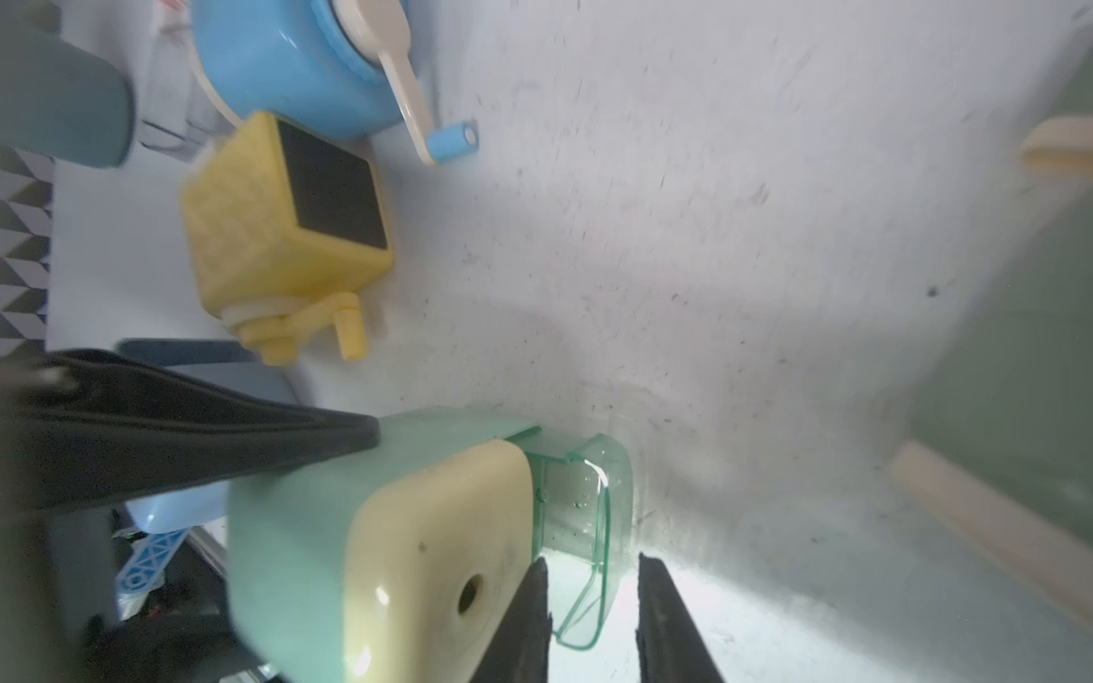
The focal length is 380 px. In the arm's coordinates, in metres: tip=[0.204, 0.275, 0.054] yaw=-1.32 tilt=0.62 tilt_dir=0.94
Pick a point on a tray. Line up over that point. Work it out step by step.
Tray: pixel (598, 502)
Going straight down, the gripper lands at: (630, 509)
Error right in the picture ≈ -0.011 m
Error up in the picture ≈ 0.001 m
Picture right, in the arm's axes = (cos(yaw), sin(yaw)) = (cos(-1.32), sin(-1.32)) = (0.248, -0.969)
Picture up, in the arm's axes = (-sin(yaw), cos(yaw)) = (0.969, 0.248)
Move = error right · picture right + error up · picture up = -0.011 · (0.248, -0.969) + 0.001 · (0.969, 0.248) = (-0.002, 0.011) m
Goal = tip + move = (0.204, 0.275) + (-0.002, 0.011) = (0.202, 0.286) m
Length of the move = √((-0.002)² + 0.011²) = 0.011 m
Lined up before the move (within 0.02 m)? 0.011 < 0.02, so yes
